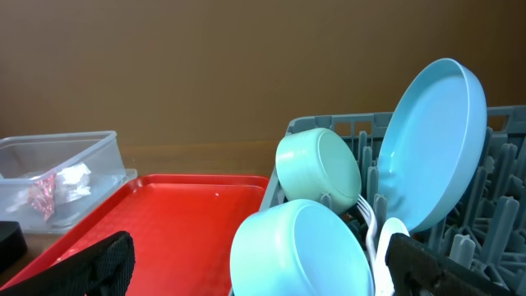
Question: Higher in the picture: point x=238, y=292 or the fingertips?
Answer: The fingertips are higher in the picture.

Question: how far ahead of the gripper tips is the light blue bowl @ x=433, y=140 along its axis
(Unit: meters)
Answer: Roughly 0.196 m.

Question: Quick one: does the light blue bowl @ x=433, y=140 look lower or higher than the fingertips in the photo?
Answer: The light blue bowl @ x=433, y=140 is higher in the photo.

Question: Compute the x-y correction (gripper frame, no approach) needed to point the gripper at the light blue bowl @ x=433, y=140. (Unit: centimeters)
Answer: Move the gripper 18.8 cm right and 4.2 cm down.

